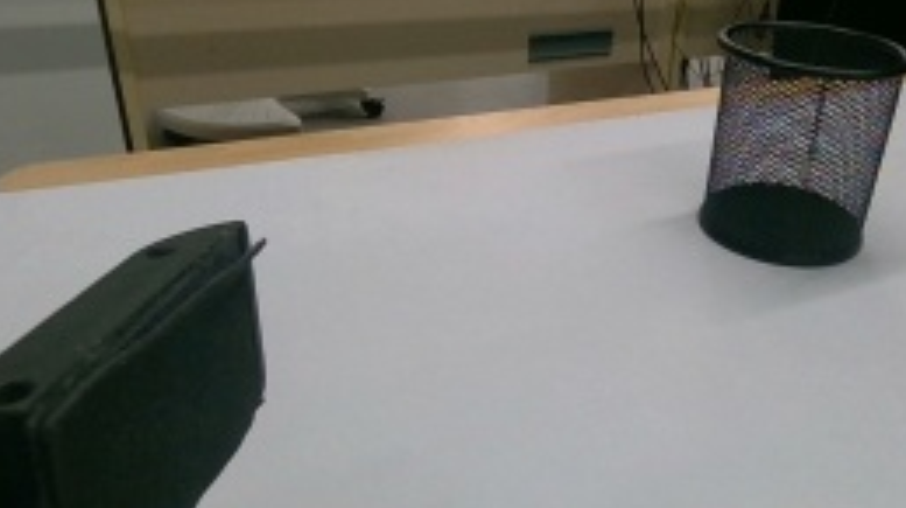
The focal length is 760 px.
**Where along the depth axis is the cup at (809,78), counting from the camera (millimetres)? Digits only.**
324

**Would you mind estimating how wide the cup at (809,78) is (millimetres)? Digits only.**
76

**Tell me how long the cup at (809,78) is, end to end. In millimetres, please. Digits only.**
126

